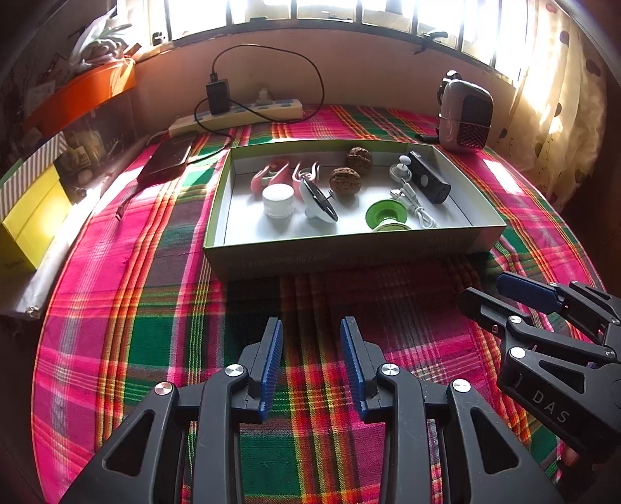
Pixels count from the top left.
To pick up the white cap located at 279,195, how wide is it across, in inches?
1.0
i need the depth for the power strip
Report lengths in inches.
14.1
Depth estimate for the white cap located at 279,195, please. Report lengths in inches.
7.5
